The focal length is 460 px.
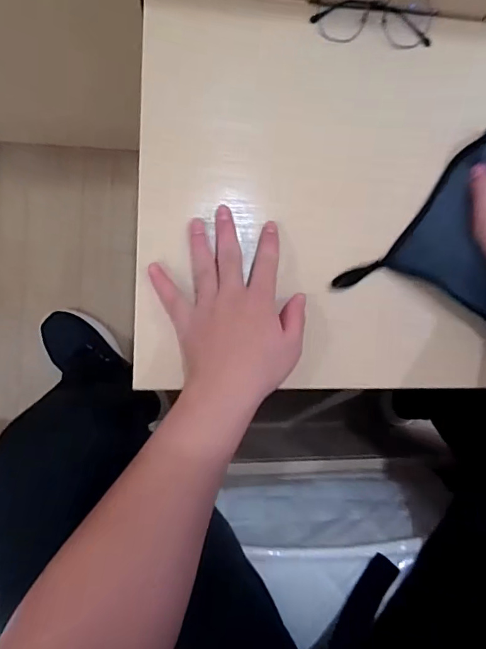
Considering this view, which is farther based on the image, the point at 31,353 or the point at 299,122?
the point at 31,353

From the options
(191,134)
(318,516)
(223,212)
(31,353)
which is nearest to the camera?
(223,212)

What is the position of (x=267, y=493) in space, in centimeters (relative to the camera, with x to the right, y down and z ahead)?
(3.2, 21.9, 61.1)

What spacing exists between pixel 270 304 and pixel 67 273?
664 mm

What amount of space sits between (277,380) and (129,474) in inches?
5.37

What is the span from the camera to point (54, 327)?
873mm

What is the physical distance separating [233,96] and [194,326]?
0.856ft

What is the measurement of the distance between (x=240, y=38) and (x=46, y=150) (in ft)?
1.856

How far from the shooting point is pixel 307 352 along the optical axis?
0.472 m

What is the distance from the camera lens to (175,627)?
338 millimetres

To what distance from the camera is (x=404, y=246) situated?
0.468 metres

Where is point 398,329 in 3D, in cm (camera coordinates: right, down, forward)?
(16.1, 0.5, 47.3)

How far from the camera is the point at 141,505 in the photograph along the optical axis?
331 millimetres

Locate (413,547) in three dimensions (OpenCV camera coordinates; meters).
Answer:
(0.183, 0.239, 0.500)

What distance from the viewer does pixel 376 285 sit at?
464mm

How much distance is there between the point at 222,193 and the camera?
51.3cm

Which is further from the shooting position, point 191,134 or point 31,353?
point 31,353

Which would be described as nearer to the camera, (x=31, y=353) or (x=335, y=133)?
(x=335, y=133)

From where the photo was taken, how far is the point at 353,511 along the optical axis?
56.7 centimetres

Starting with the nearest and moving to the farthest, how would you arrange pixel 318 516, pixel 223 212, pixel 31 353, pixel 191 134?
pixel 223 212 → pixel 191 134 → pixel 318 516 → pixel 31 353

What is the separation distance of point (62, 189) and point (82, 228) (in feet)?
0.268

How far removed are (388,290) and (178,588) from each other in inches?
12.61

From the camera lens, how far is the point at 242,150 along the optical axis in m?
0.509
